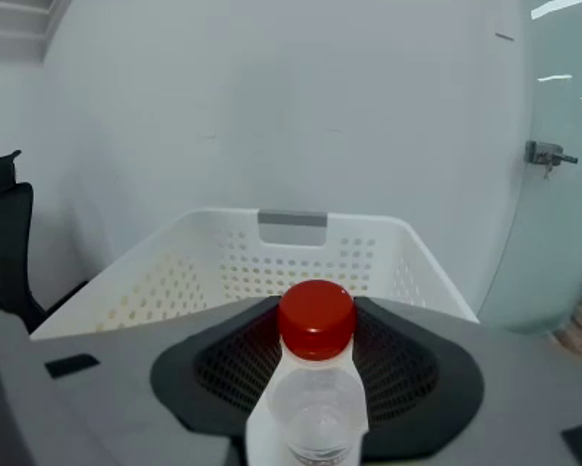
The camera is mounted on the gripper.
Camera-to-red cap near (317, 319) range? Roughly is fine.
It's 4 inches away.
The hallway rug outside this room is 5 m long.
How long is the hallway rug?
5 m long
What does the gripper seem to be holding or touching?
It seems to be holding a clear bottle with a red top between its dark pads.
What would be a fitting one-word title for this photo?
Grasp
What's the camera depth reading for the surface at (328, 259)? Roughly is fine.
Depth: 11 inches.
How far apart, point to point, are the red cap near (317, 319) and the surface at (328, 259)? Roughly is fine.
Best guess: 7 inches.
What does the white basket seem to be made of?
It seems to be made of plastic.
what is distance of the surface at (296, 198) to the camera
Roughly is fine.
It's 30 inches away.
